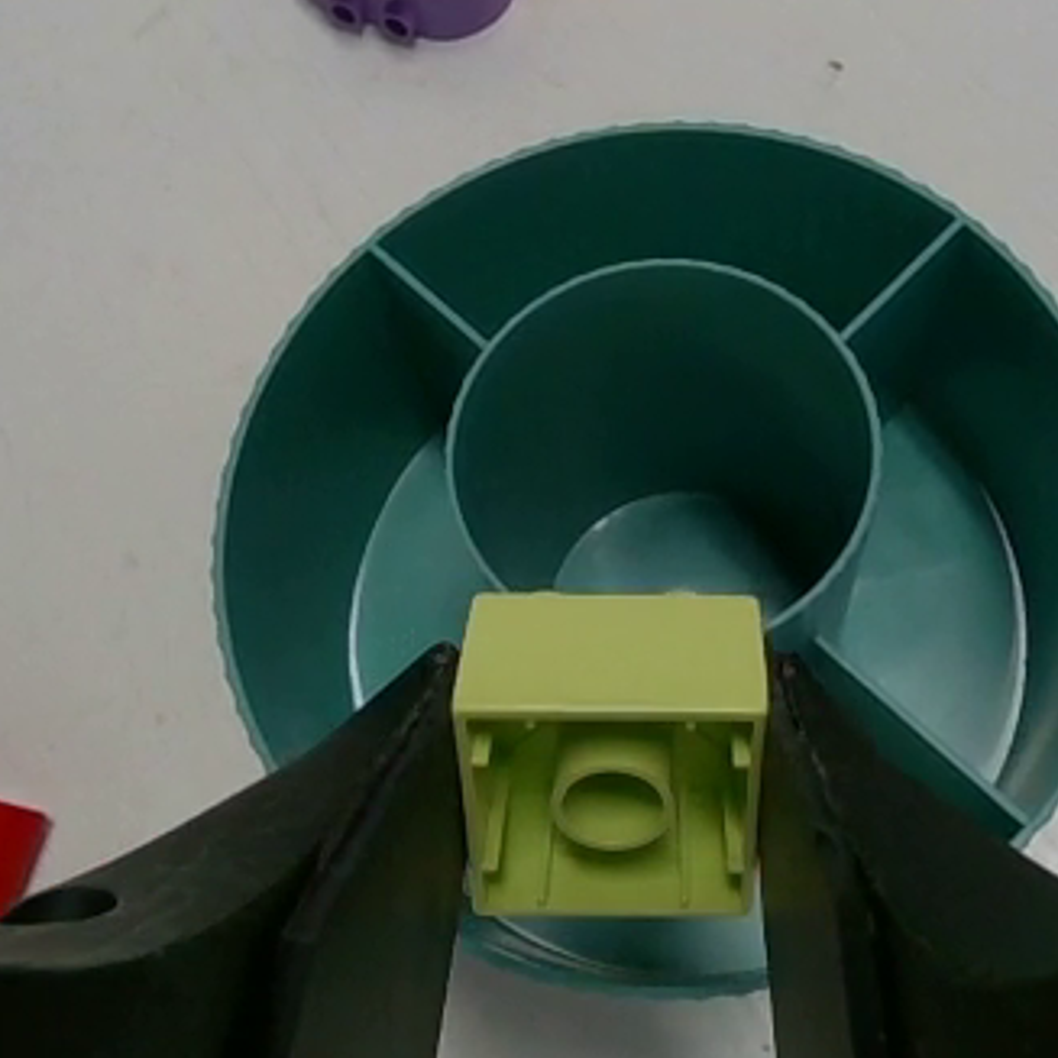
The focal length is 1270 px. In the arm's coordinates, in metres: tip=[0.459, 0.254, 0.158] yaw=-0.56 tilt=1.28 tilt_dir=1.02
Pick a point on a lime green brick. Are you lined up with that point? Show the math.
Lime green brick: at (609, 713)
Spot straight below the gripper: (617, 680)
Gap right in the image ≈ 0.001 m
Gap up in the image ≈ -0.009 m
Image right, in the arm's axes = (cos(yaw), sin(yaw)) = (cos(-0.56), sin(-0.56)) = (0.847, -0.531)
Image up, in the arm's axes = (-sin(yaw), cos(yaw)) = (0.531, 0.847)
Move = gap right × image right + gap up × image up = 0.001 × (0.847, -0.531) + (-0.009) × (0.531, 0.847) = (-0.004, -0.008) m
New position = tip + move = (0.459, 0.254) + (-0.004, -0.008) = (0.455, 0.246) m
Length of the move = √((-0.004)² + (-0.008)²) = 0.009 m
Lined up (within 0.02 m)? 0.009 < 0.02, so yes
